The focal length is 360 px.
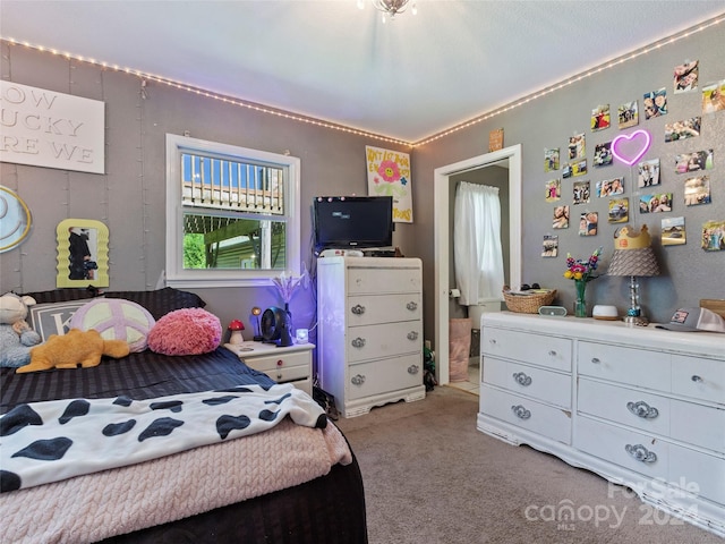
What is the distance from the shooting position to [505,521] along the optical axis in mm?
1594

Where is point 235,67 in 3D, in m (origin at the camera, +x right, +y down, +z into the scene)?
(-0.84, -1.35, 2.40)

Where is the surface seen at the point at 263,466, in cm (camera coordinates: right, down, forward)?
(-24, 47, 87)

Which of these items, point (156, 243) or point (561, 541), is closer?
point (561, 541)

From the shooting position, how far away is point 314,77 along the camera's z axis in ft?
8.28

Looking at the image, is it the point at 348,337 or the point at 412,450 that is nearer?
the point at 412,450

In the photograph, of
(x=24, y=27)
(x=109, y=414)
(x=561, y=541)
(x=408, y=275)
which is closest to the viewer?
(x=109, y=414)

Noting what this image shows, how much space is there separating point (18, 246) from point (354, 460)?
240 cm

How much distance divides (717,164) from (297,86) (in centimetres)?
258

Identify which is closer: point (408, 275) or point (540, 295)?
point (540, 295)

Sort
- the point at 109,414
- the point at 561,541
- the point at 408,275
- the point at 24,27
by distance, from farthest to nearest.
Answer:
the point at 408,275 > the point at 24,27 > the point at 561,541 > the point at 109,414

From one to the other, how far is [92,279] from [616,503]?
318 cm

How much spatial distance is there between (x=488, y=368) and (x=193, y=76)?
288cm

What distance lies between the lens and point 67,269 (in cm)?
225

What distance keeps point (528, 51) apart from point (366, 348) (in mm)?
2270

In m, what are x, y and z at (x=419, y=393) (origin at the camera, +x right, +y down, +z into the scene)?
(0.49, 1.05, 3.13)

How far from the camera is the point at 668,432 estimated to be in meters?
1.68

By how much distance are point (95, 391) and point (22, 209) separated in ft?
4.78

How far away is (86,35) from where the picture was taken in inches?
81.7

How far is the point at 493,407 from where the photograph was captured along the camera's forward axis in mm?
2461

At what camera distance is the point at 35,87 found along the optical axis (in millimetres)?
2182

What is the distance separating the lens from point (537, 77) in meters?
2.54

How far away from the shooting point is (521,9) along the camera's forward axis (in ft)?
6.12
